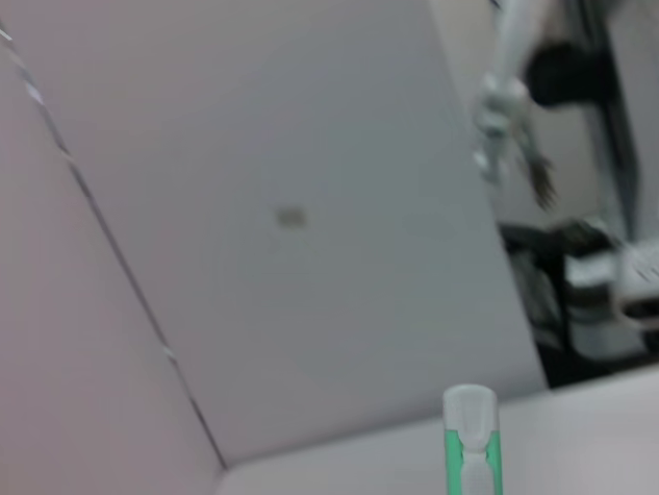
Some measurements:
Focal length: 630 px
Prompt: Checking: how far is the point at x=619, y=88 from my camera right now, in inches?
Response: 68.3 inches

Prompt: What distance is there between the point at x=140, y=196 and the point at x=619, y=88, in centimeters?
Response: 149.7 centimeters

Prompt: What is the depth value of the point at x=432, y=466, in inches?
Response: 25.5 inches

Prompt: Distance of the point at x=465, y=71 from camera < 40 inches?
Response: Nope

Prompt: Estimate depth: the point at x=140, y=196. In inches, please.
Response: 26.3 inches

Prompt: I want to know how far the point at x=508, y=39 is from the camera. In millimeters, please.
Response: 1603 millimeters

